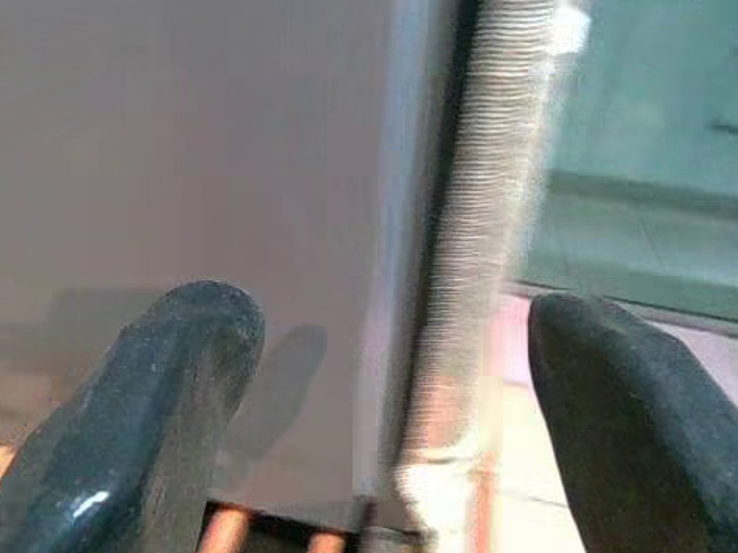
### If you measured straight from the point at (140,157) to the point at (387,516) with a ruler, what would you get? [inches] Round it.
7 inches

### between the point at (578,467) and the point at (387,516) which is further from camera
The point at (387,516)

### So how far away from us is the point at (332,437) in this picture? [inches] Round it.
10 inches

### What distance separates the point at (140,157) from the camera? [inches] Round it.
8 inches

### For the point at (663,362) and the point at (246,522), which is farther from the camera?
The point at (246,522)

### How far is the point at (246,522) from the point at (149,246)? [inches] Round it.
7 inches

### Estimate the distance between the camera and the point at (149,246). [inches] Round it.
9 inches

